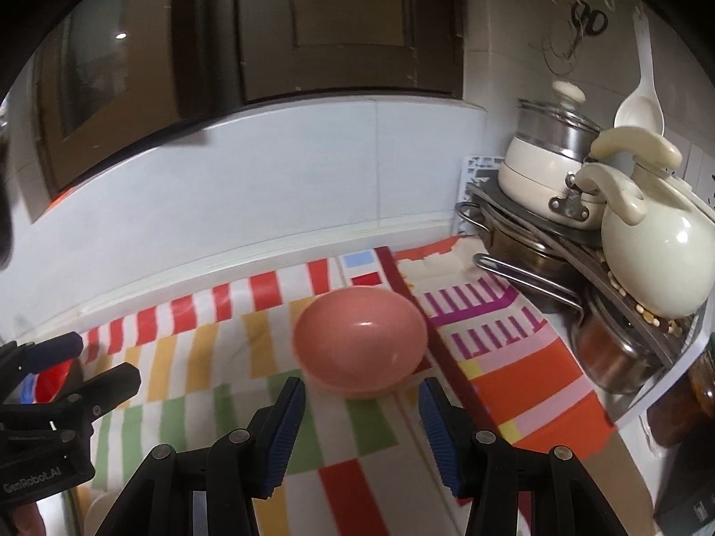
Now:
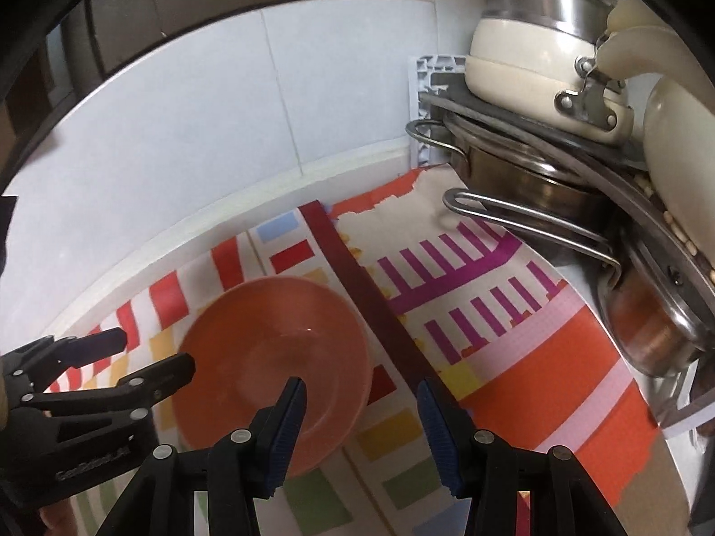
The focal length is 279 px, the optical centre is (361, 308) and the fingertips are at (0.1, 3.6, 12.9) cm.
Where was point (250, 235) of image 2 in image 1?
[338, 260]
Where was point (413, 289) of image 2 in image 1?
[445, 314]
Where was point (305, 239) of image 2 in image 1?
[376, 271]
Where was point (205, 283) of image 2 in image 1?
[299, 286]
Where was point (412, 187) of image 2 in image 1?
[451, 249]
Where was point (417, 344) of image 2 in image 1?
[446, 345]
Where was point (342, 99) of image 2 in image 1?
[416, 179]
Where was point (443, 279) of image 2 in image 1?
[466, 310]
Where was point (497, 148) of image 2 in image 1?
[509, 231]
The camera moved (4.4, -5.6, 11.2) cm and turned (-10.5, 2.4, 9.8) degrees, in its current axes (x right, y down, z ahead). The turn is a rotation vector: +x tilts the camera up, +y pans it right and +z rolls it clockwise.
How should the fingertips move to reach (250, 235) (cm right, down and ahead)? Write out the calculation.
Same point in image 1: (338, 260)
Lens distortion: too large to triangulate
Estimated depth ≈ 25.1 cm
Right of the camera ≈ -10.9 cm
Down from the camera ≈ -7.2 cm
Offset = (right, down, depth) - fingertips = (-10.9, -7.2, 25.1) - (0.1, 3.6, 12.9) = (-11.0, -10.8, 12.2) cm
If I closed now, would that point be between the fingertips? no
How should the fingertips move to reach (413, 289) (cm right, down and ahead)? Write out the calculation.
Same point in image 1: (445, 314)
Lens distortion: small
With the camera's turn undone = (445, 314) rotated by (10.5, -2.4, -9.8) degrees = (429, 249)
Parallax in y = 249 - 289 = -40 px
Pixels from centre = 249 - 308 = -59 px
Depth = (focal length · move down - pixels from centre · move ahead) / parallax = (279 · (-5.6) - (-59) · 11.2) / (-40) = (-1562.4 - (-660.8)) / (-40) = -901.6 / (-40) = 22.5 cm
Right of the camera = (x - centre x) · depth / focal length = (413 - 361) · 22.5 / 279 = 4.2 cm
Down from the camera = (y - centre y) · depth / focal length = (289 - 308) · 22.5 / 279 = -1.5 cm
Offset = (right, down, depth) - fingertips = (4.2, -1.5, 22.5) - (0.1, 3.6, 12.9) = (4.1, -5.1, 9.6) cm
If I closed now, would that point be between the fingertips? no
